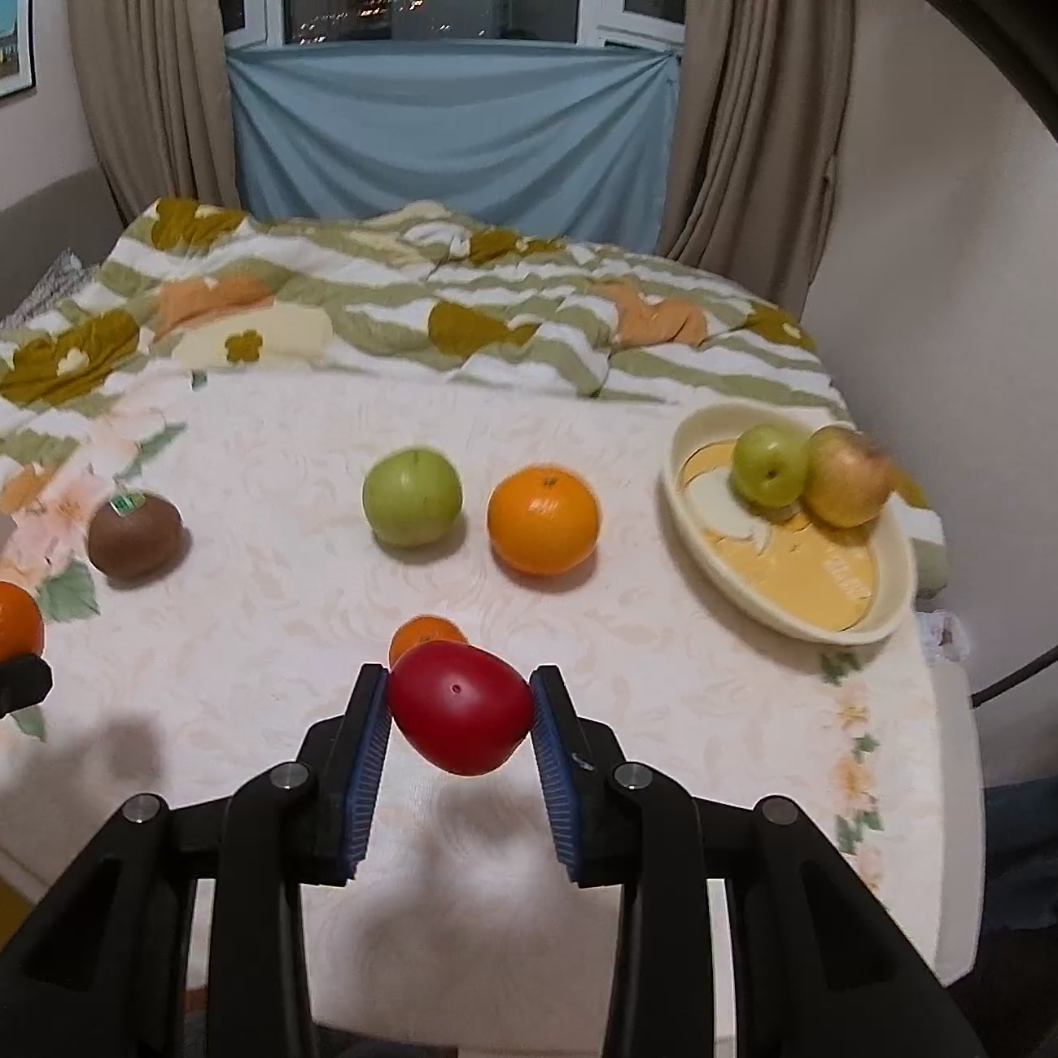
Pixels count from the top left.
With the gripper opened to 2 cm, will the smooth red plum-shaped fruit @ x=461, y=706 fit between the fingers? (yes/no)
No

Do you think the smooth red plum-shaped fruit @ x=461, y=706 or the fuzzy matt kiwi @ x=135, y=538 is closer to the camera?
smooth red plum-shaped fruit

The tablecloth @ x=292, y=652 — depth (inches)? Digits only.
9.3

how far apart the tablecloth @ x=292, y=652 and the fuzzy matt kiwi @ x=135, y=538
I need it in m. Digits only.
0.114

